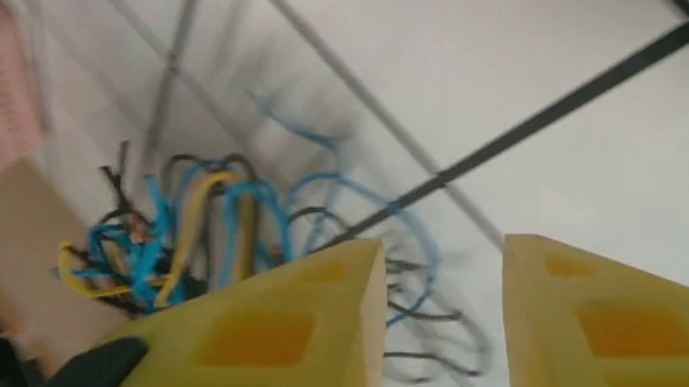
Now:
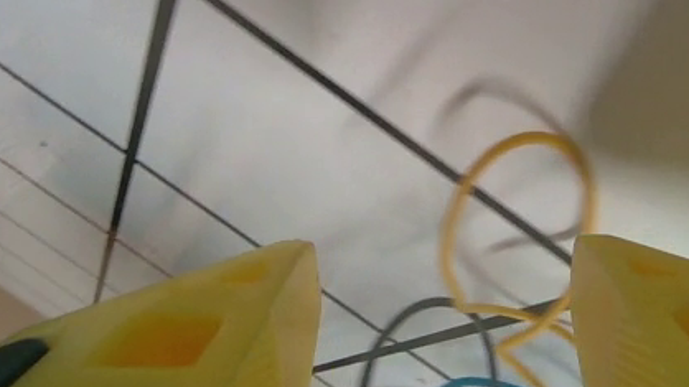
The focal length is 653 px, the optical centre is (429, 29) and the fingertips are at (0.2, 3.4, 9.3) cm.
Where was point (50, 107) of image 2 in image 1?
[126, 26]
